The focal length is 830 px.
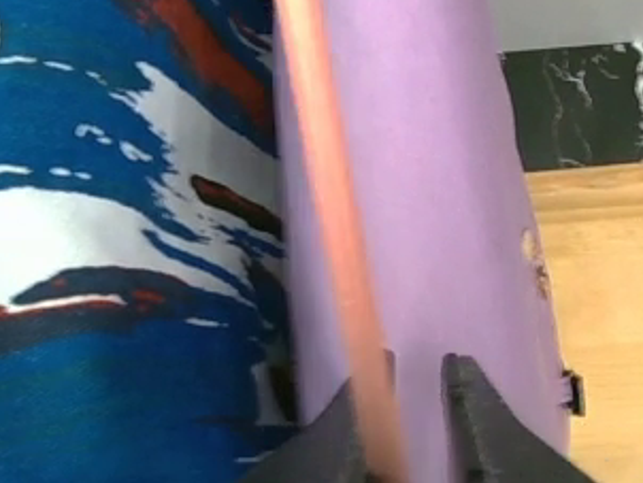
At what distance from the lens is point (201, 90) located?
0.800ft

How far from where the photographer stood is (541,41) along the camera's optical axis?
582 millimetres

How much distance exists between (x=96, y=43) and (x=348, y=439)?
0.469 feet

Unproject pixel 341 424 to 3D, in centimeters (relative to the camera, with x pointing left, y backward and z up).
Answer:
(-0.3, -10.5, -2.3)

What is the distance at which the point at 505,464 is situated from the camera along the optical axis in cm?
9.0

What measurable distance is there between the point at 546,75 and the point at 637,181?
5.14 inches

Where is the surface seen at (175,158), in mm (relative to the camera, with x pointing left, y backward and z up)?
(38, -232, 22)

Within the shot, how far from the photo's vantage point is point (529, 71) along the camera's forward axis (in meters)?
0.583

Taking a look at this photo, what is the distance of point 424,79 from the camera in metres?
0.205

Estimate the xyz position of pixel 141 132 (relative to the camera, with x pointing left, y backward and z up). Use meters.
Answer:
(0.044, -0.219, 0.027)

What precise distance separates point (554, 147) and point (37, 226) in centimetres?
43.2

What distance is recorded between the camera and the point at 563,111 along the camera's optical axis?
1.857ft

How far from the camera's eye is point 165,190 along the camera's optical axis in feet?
0.745

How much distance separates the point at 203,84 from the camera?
0.805 feet

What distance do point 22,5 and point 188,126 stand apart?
53 millimetres

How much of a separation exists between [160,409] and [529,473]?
0.451 feet

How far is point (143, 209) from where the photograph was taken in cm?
21.7
